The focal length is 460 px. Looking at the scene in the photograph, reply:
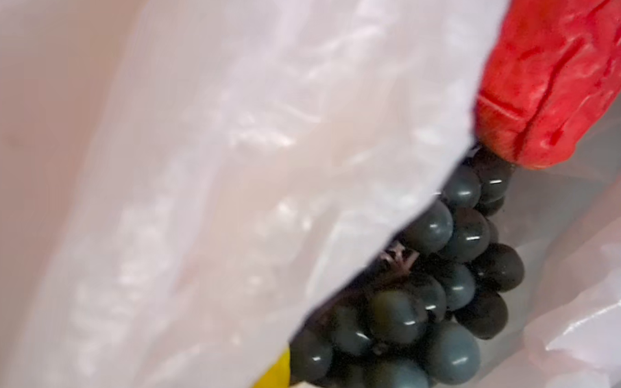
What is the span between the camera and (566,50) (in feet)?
0.586

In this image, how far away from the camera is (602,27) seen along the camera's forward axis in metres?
0.181

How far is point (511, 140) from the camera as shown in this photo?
0.614 ft

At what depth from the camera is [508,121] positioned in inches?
7.22

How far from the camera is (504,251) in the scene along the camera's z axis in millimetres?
198

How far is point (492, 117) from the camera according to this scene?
0.606 feet

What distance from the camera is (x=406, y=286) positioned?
168mm

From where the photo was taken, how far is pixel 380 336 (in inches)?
6.28
